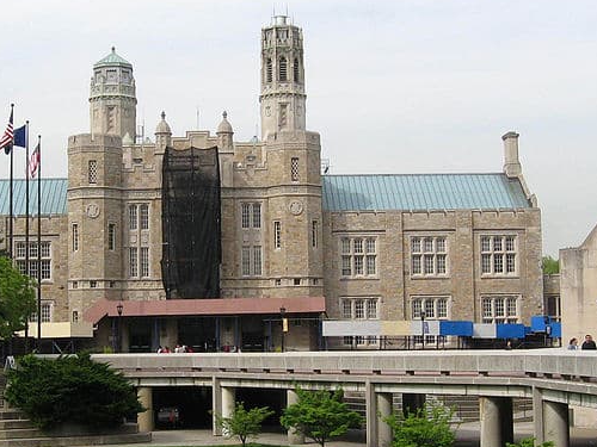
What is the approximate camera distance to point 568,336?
68.6 meters

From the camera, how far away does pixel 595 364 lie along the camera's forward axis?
3629 centimetres

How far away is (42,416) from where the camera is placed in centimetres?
5480

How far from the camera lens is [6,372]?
63.3 meters

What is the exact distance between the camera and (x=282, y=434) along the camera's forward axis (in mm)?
60658

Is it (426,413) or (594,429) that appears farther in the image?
(594,429)

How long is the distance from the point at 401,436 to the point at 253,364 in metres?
16.7

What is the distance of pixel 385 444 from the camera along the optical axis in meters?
50.2

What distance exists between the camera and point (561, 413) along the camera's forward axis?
42100mm

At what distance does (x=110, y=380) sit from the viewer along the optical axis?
2190 inches

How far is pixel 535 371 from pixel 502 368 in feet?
7.53

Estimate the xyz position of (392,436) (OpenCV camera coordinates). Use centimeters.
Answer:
(386, 882, 5099)

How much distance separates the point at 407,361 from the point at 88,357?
17.1m

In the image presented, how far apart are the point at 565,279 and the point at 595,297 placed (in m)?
2.62

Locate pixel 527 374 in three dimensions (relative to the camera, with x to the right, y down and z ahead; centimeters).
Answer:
(803, 534, 4374)

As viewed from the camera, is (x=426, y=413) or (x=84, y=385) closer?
(x=426, y=413)

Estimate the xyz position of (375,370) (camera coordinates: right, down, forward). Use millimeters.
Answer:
(3159, 6043, 50858)

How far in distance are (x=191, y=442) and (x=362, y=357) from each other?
31.2 ft

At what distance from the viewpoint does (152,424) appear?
2510 inches

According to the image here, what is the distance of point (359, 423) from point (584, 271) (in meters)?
19.8
